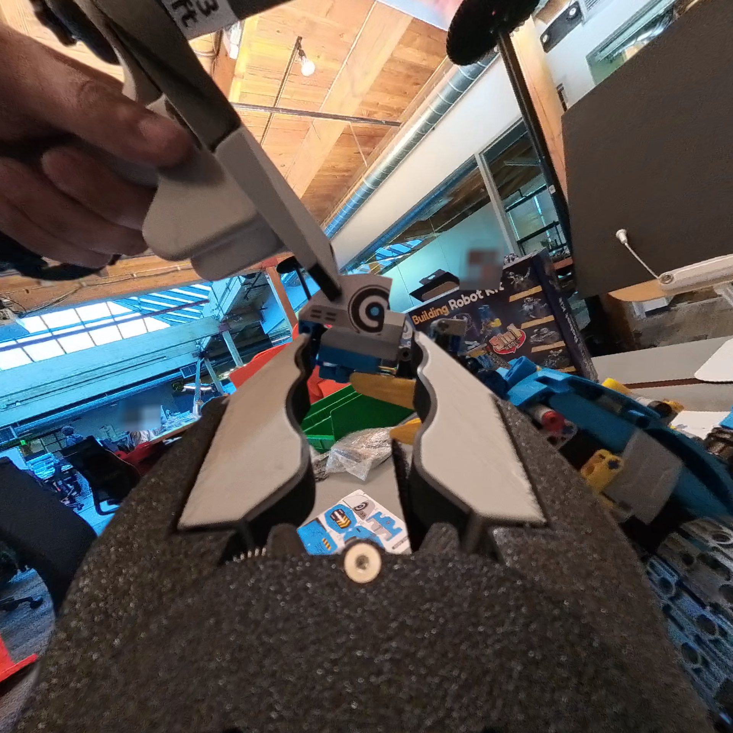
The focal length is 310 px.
Operator: Between the point at column 23, row 333 and the point at column 607, row 271, which is at greater depth?
Robot: The point at column 23, row 333.
Operator: what is distance of the point at column 337, row 147 to the camera
Robot: 395.3 cm.
Operator: How much further from the lens than the point at column 44, row 540 is the point at column 453, row 10?
Robot: 105.2 cm.
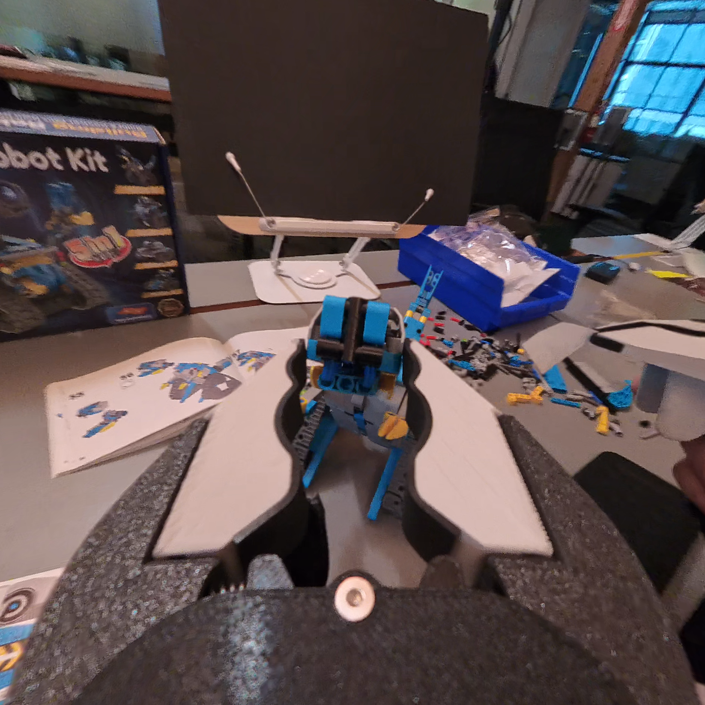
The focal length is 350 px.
Operator: Between the point at column 327, row 357 and the point at column 679, row 110, which is at greater depth?
Robot: The point at column 679, row 110.
Operator: what is distance of the point at column 94, row 219 to the camera
Robot: 39.1 cm.
Operator: How much further from the lens than the point at column 227, row 567 is the point at column 237, row 92?
Robot: 39.4 cm.
